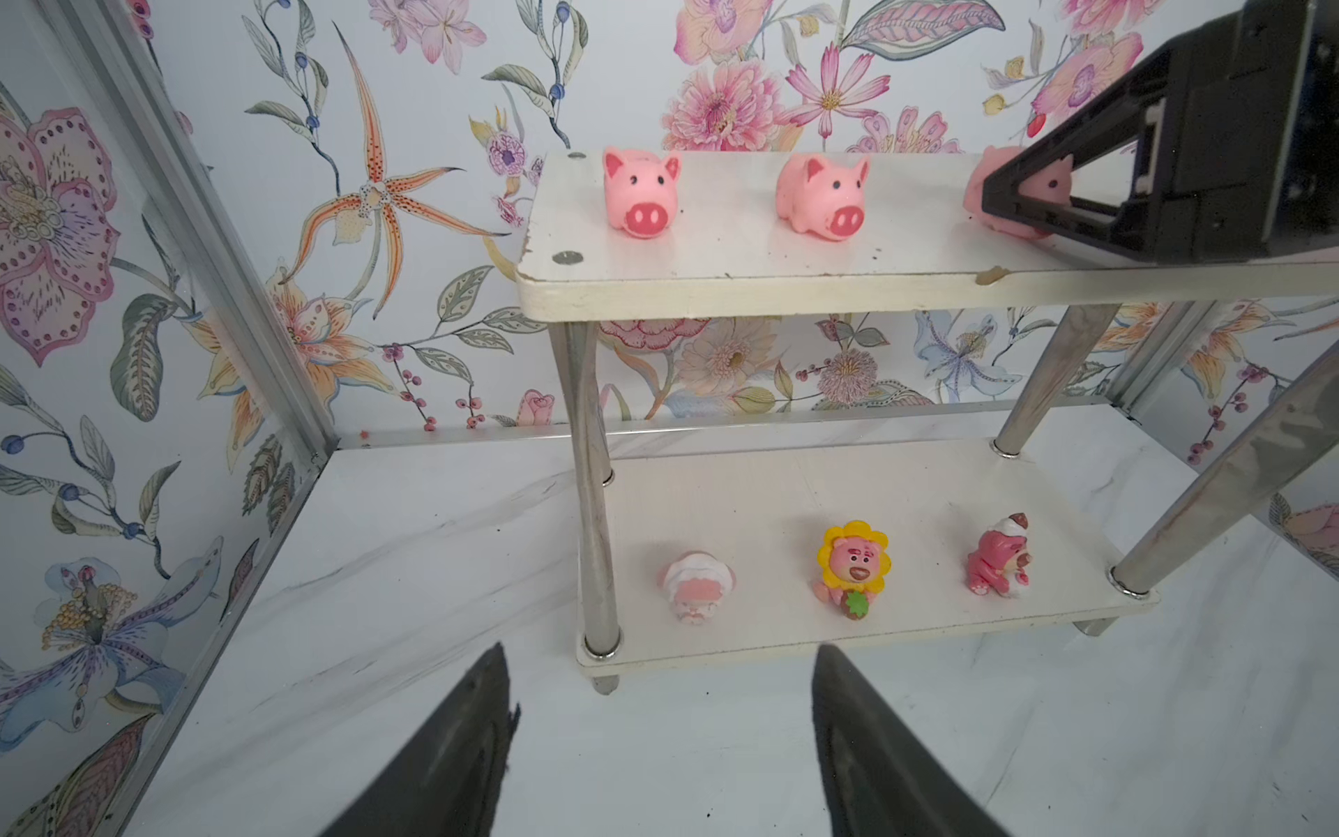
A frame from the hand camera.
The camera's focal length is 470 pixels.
1. How far back from the lens is the two-tier white chrome-legged rack? Reply in plain English.
The camera is 45.9 cm from the two-tier white chrome-legged rack.
2. I'd like the distance from the camera to the whitish round-headed figurine at (x=694, y=579). Reply in plain English.
The whitish round-headed figurine at (x=694, y=579) sits about 33.9 cm away.
3. Judging by the image, how wide do you think the pink pig at (x=639, y=176) is? Reply in plain English.
Just about 2.9 cm.
